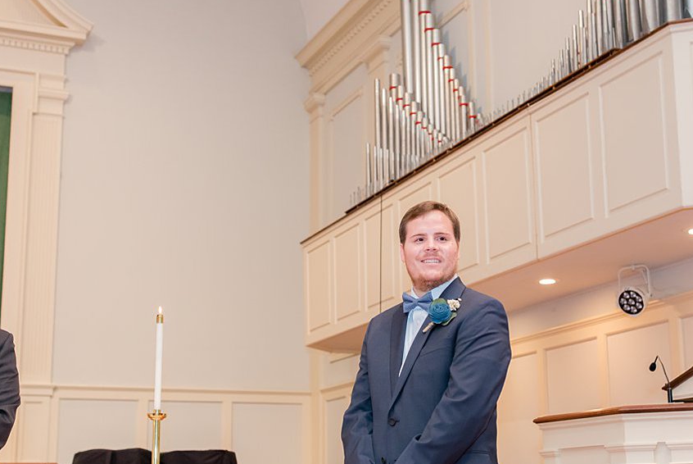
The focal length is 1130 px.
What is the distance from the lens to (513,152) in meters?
6.78

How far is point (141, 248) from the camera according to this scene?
402 inches

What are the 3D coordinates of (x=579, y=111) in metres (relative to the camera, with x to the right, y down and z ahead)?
(1.27, -0.66, 6.15)

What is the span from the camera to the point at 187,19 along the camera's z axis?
1091 centimetres

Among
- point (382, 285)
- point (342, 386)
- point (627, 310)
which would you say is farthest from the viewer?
point (342, 386)

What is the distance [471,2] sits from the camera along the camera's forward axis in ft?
28.0

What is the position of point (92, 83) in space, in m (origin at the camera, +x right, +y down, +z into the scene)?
(-2.28, -1.34, 10.40)

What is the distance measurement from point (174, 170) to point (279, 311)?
1.63 metres

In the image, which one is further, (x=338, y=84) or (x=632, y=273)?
(x=338, y=84)

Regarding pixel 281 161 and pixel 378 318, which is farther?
pixel 281 161

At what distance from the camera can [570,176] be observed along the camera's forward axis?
6192 mm

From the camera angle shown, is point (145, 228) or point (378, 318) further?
point (145, 228)

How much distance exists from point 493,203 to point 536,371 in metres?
1.49

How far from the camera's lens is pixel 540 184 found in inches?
255

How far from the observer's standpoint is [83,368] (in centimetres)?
975

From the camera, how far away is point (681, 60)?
536 cm

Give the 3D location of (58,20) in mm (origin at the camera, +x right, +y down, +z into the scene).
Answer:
(-2539, -1869, 10221)

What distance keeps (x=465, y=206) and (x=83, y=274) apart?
411cm

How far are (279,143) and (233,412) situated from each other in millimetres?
2651

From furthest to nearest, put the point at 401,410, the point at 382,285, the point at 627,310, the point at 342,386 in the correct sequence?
the point at 342,386 > the point at 382,285 > the point at 627,310 > the point at 401,410

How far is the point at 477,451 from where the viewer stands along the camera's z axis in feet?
9.07

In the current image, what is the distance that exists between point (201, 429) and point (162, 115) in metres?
2.89

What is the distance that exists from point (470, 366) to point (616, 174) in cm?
327
